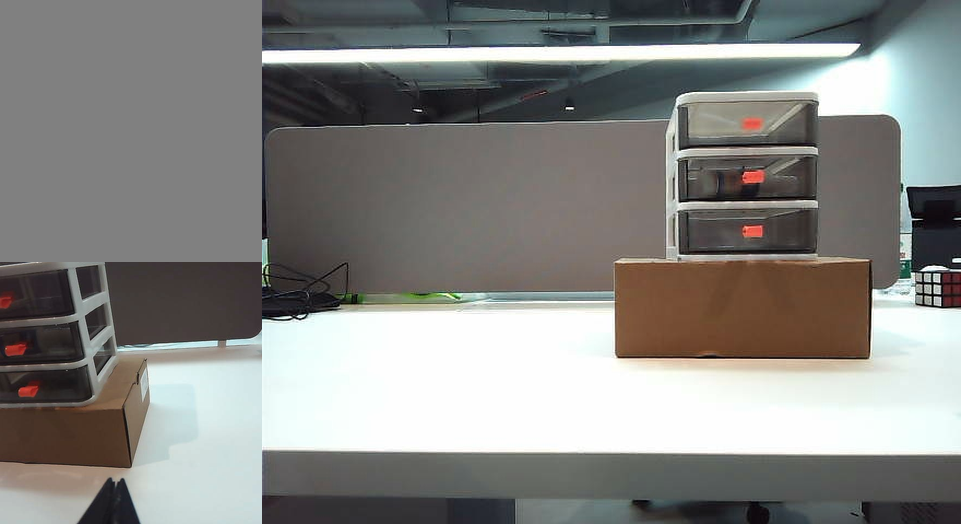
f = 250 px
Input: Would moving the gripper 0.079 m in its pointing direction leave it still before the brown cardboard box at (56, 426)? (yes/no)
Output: yes
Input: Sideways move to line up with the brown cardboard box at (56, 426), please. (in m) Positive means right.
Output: -0.103
